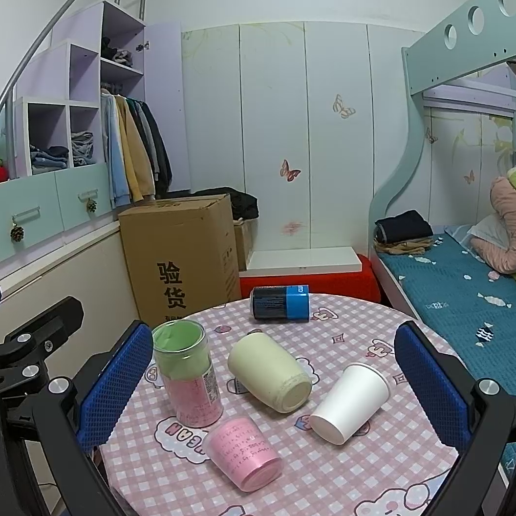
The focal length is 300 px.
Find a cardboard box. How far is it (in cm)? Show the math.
Pixel: (246, 228)
Opposite edges: (245, 219), (248, 262)
Span in pixels = sqrt((248 - 245)^2 + (262 - 219)^2) = 43 px
True span ≈ 23.8 cm
Distance = focal length * true span / span in pixels = 300 * 23.8 / 43 = 166.0 cm
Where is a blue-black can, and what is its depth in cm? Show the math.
Pixel: (275, 301)
Opposite edges: (250, 304), (308, 302)
Span in pixels = sqrt((308 - 250)^2 + (304 - 302)^2) = 58 px
True span ≈ 10.9 cm
Distance = focal length * true span / span in pixels = 300 * 10.9 / 58 = 56.4 cm
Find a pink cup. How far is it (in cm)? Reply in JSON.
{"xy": [237, 447], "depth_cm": 24.8}
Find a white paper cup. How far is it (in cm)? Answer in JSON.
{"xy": [359, 392], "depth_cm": 30.6}
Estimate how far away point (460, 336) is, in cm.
84.6
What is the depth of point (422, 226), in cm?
155.6
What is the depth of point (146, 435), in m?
0.31
